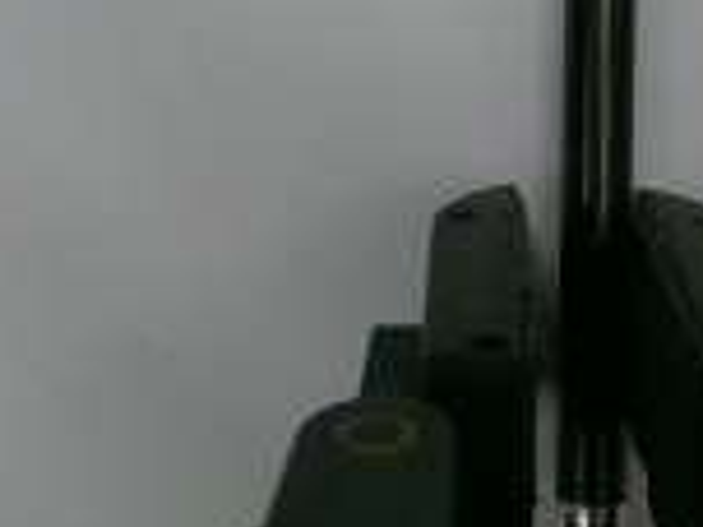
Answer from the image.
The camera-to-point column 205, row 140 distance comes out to 4.4 in.
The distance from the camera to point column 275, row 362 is 4.5 in.
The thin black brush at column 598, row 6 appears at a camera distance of 3.9 in.
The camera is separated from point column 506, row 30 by 4.2 in.
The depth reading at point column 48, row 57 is 4.5 in.
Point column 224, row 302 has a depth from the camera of 4.5 in.
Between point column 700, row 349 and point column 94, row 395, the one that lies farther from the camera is point column 94, row 395.
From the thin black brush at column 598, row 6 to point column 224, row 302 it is 2.0 in.
